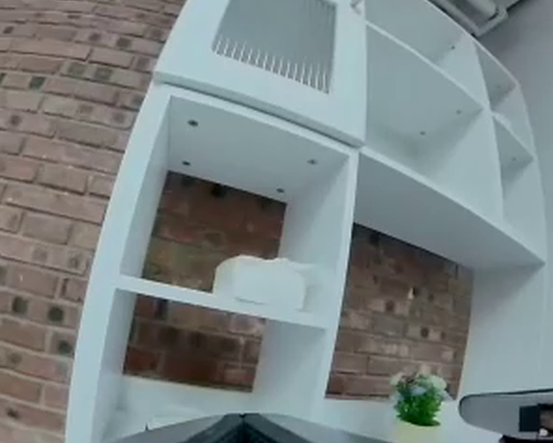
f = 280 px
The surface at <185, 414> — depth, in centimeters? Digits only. 33.0
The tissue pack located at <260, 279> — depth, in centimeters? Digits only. 31.3
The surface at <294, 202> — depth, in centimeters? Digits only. 55.7
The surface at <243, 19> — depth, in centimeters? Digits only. 40.3
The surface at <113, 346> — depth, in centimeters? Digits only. 28.5
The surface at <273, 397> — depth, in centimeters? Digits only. 39.7
